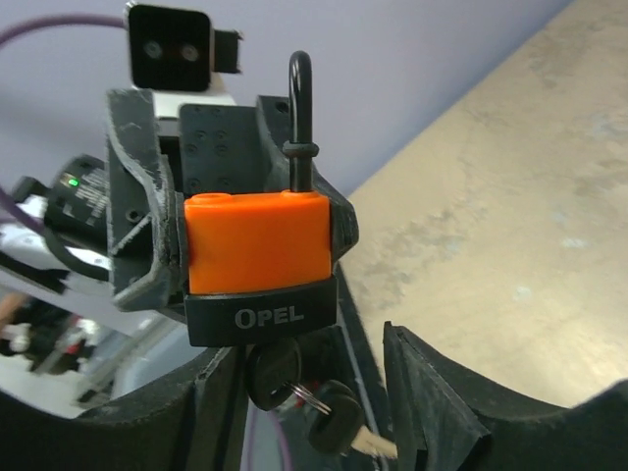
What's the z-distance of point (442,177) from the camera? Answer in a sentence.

From the lens, point (442,177) is about 590 mm away.

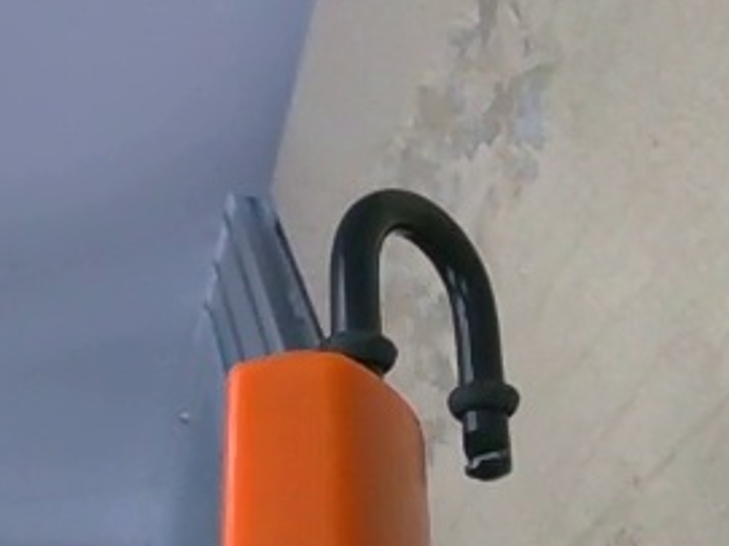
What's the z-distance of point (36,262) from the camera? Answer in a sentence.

From the lens, point (36,262) is about 625 mm away.

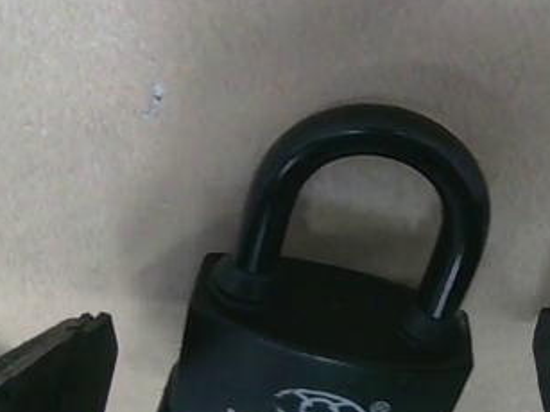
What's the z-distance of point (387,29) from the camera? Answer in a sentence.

From the lens, point (387,29) is about 124 mm away.

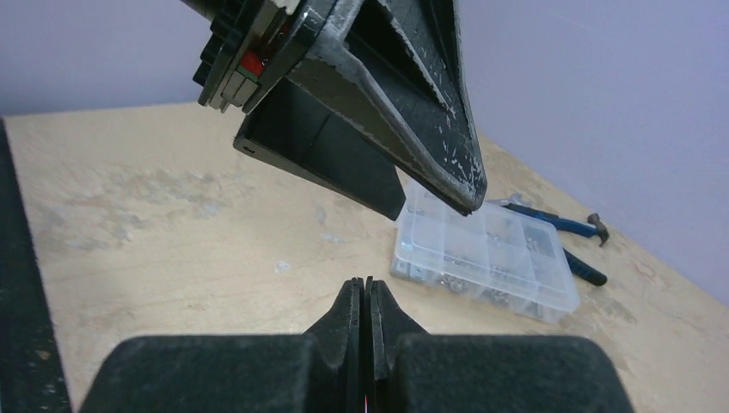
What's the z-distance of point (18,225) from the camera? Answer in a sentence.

From the lens, point (18,225) is about 333 mm away.

